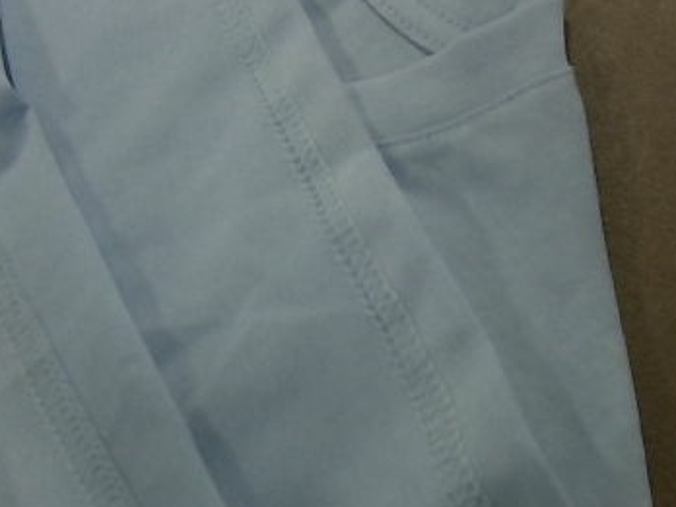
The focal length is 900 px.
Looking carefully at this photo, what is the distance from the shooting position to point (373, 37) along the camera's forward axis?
222 mm

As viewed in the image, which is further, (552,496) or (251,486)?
(251,486)

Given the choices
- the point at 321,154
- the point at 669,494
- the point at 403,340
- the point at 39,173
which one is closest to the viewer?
the point at 669,494

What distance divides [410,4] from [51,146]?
0.099 m

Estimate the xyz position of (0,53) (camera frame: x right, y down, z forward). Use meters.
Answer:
(-0.091, -0.054, 0.250)

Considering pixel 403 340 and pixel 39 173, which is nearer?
pixel 403 340

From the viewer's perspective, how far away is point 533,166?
195 mm

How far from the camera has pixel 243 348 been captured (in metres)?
0.203

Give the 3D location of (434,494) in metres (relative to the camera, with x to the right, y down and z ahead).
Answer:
(0.019, 0.048, 0.179)

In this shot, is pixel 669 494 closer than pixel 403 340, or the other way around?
pixel 669 494

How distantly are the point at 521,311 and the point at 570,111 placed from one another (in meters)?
0.046

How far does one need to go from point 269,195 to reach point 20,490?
0.287ft

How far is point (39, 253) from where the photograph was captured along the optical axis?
226 millimetres

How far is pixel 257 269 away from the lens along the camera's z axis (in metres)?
0.209

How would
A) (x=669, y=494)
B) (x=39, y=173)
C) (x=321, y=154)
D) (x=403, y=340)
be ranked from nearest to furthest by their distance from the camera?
(x=669, y=494) < (x=403, y=340) < (x=321, y=154) < (x=39, y=173)

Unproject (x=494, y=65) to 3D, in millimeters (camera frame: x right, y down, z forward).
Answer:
(36, -43, 205)

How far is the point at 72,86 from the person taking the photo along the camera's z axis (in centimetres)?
24.4

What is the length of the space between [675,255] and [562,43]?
0.184 ft

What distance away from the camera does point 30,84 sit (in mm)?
247

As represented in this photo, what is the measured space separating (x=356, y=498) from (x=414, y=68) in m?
0.099

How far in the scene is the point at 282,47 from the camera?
226 millimetres

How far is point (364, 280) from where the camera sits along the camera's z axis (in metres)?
0.198
